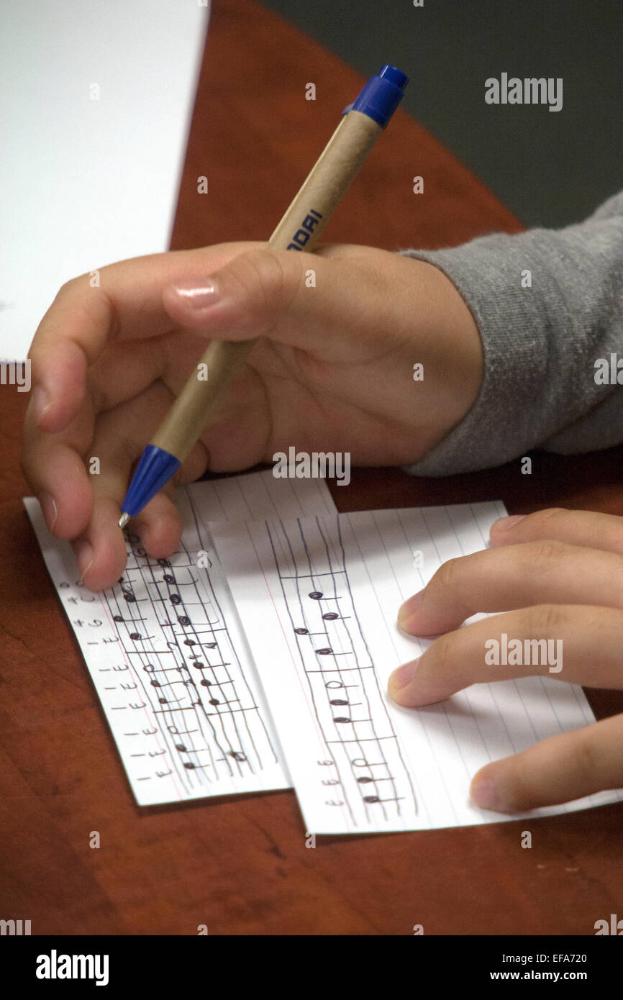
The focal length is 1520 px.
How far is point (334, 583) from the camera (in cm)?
40.6
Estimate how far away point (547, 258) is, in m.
0.455
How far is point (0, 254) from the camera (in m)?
0.497
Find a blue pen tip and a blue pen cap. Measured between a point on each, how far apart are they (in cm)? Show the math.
Blue pen tip: pixel (148, 479), depth: about 39.4 cm
Blue pen cap: pixel (381, 95), depth: about 40.5 cm
Offset across the image: about 11.9 cm
Depth offset = 40.5 - 39.4 = 1.1 cm
Straight-line distance = sqrt(offset across the image^2 + depth offset^2) = sqrt(11.9^2 + 1.1^2) = 12.0 cm
